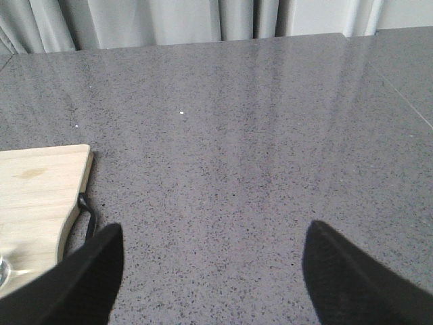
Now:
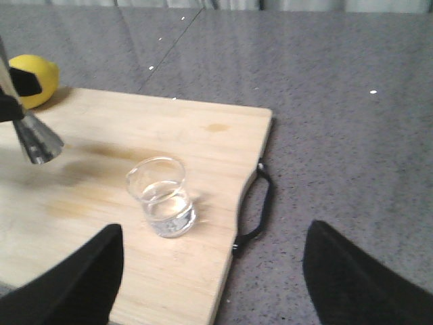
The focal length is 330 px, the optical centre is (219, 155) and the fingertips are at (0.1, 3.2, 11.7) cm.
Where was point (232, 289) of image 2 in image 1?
out of view
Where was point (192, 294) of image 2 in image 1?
out of view
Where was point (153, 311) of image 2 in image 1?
out of view
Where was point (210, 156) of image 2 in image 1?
[25, 204]
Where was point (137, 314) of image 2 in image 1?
out of view
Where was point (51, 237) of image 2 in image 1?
out of view
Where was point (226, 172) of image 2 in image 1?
[43, 216]
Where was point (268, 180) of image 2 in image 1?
[91, 212]
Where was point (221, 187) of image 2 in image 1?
[39, 232]
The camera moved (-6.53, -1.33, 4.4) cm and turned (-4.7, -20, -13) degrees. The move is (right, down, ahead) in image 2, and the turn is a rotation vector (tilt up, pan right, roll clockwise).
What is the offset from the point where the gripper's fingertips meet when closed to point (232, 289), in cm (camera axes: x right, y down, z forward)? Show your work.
Same point in image 1: out of view, so can't triangulate
Estimated depth ≈ 27.8 cm
Right of the camera = (x − centre x) × depth ÷ focal length = (232 − 219) × 27.8 ÷ 330 = 1.1 cm
Down from the camera = (y − centre y) × depth ÷ focal length = (289 − 155) × 27.8 ÷ 330 = 11.3 cm
From the fingertips = (right, down, depth) − fingertips = (1.1, 11.3, 27.8) − (0.1, 3.2, 11.7) = (1.0, 8.1, 16.1) cm
Between the fingers? no
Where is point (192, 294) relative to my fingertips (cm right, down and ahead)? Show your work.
Same point in image 1: out of view, so can't triangulate
Estimated depth ≈ 26.0 cm
Right of the camera = (x − centre x) × depth ÷ focal length = (192 − 219) × 26.0 ÷ 330 = -2.1 cm
Down from the camera = (y − centre y) × depth ÷ focal length = (294 − 155) × 26.0 ÷ 330 = 11.0 cm
From the fingertips = (right, down, depth) − fingertips = (-2.1, 11.0, 26.0) − (0.1, 3.2, 11.7) = (-2.2, 7.8, 14.3) cm
Between the fingers? no
